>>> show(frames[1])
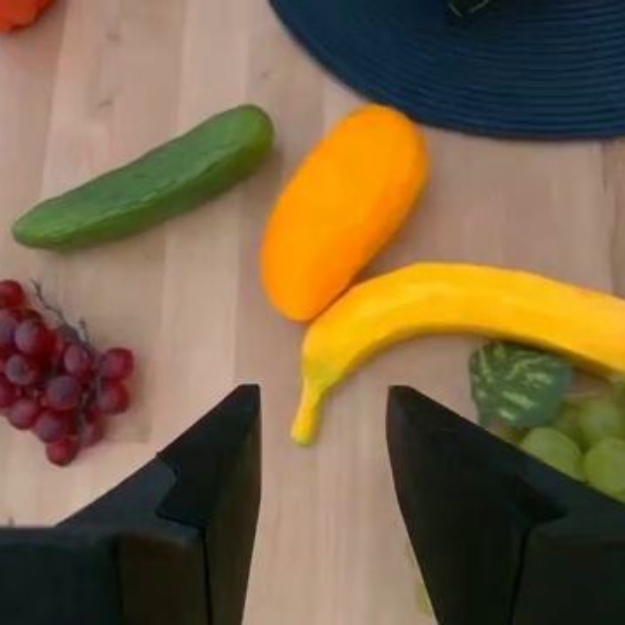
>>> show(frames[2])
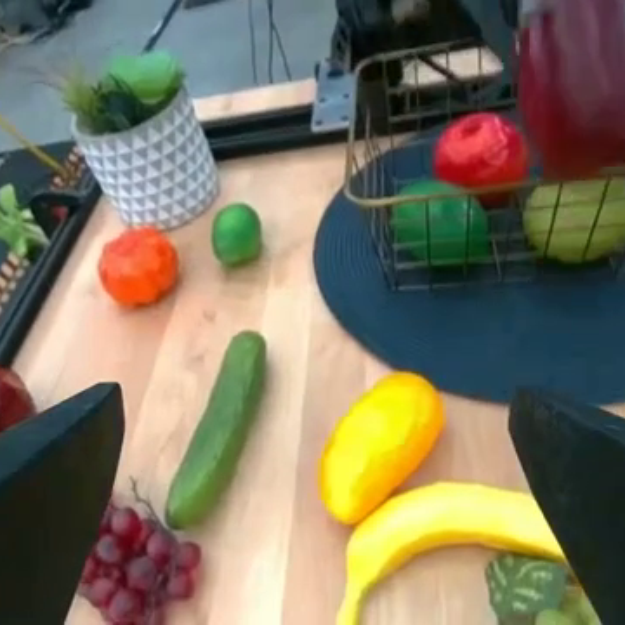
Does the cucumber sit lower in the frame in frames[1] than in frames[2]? No
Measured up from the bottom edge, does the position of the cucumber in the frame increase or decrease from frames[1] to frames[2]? Decrease
